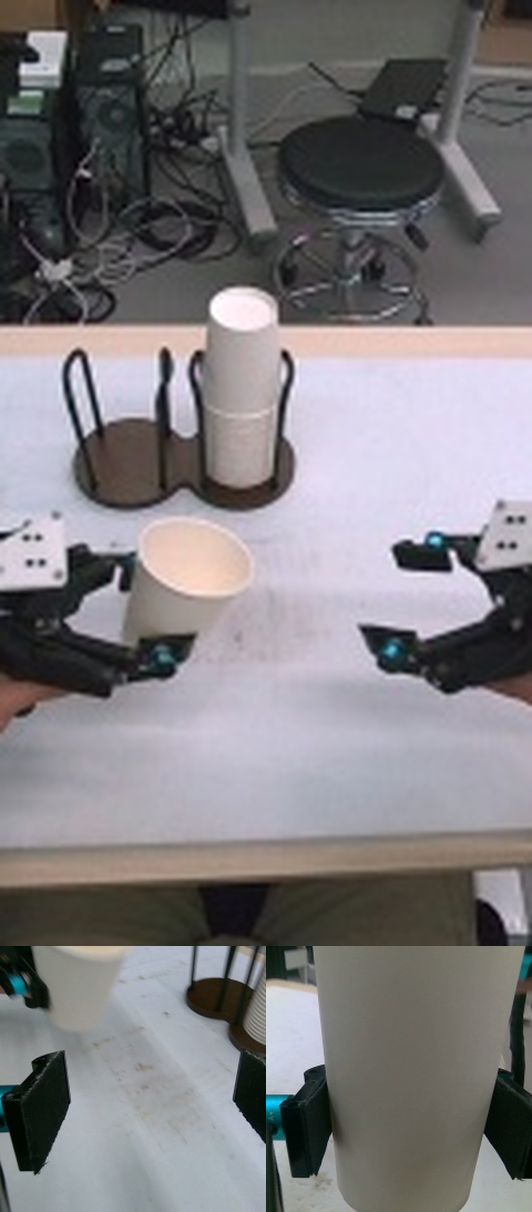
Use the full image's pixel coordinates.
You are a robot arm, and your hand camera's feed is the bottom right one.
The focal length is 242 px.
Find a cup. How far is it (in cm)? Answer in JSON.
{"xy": [409, 1073], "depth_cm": 6.5}
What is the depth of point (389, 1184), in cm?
8.2
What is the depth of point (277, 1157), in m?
0.193
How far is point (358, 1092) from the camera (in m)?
0.073
